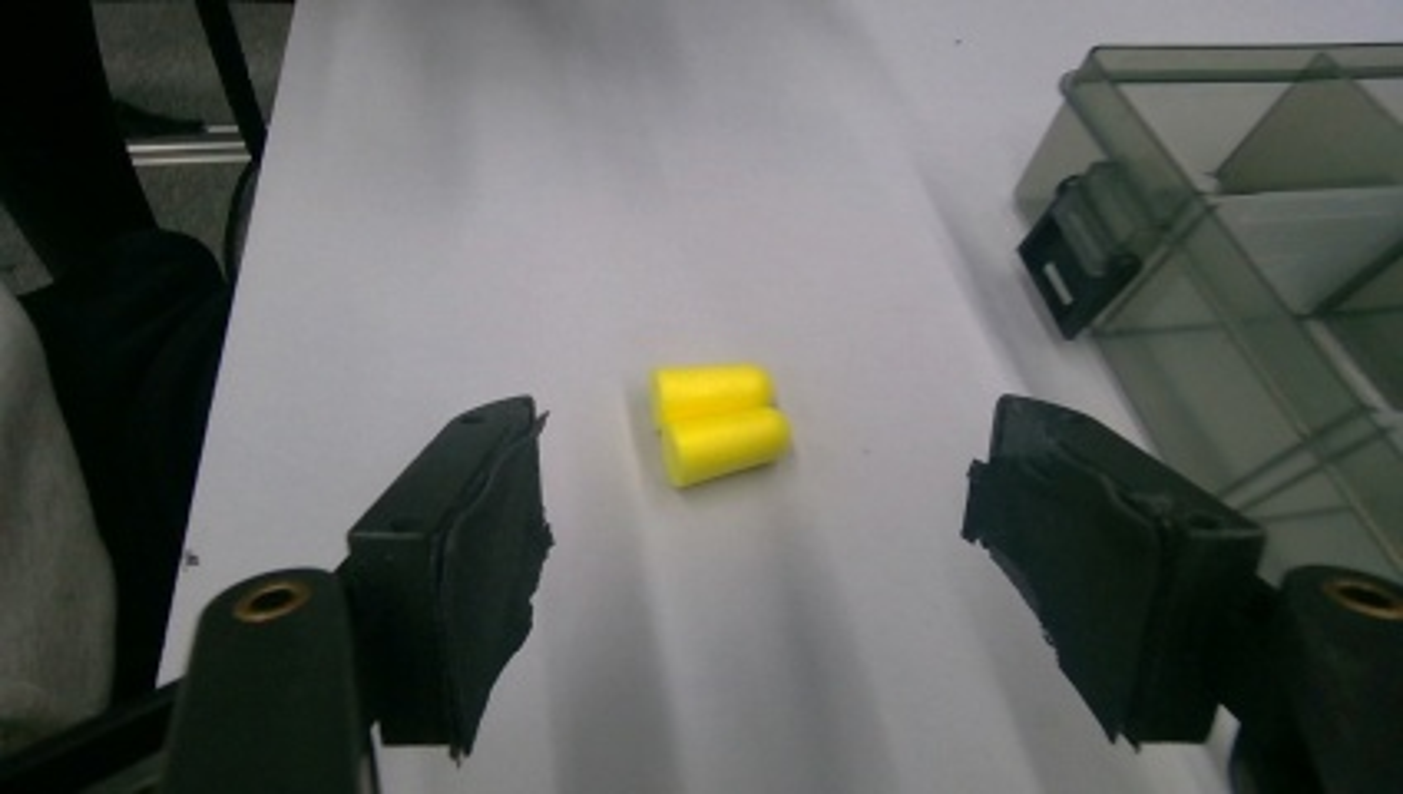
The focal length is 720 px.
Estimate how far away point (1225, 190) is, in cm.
19.6
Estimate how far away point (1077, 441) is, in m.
0.081
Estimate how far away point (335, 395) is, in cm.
14.4
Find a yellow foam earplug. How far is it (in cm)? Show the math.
Position in the image: (719, 444)
Edges: (663, 456), (787, 435)
Span in the image = √((787 - 663)² + (456 - 435)²) = 126 px
Actual span ≈ 2.4 cm
Depth = focal length × actual span / span in the image = 720 × 2.4 / 126 = 13.7 cm
